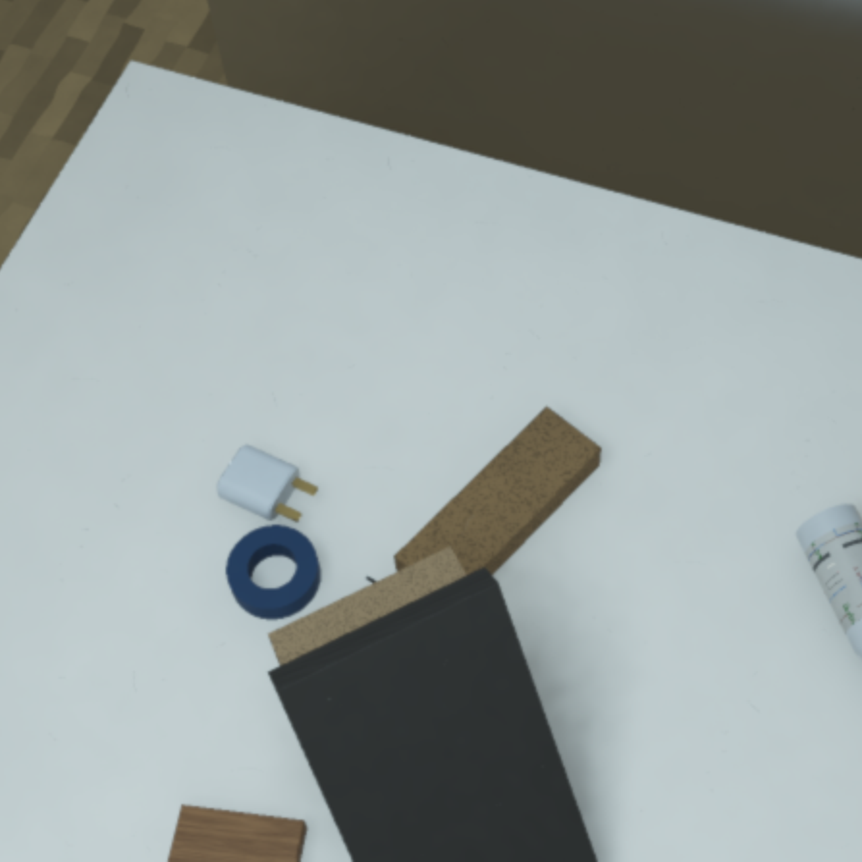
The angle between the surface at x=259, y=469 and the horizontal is 1 degree.
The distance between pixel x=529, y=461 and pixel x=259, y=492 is 183 millimeters.
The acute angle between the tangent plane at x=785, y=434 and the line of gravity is 90 degrees.
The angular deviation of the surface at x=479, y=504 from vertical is 90 degrees.
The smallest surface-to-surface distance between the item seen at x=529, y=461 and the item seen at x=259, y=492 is 75 millimeters.
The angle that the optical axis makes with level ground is 61 degrees.
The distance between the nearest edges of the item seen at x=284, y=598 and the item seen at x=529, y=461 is 50 millimeters.
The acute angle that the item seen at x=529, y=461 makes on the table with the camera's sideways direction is 47 degrees.
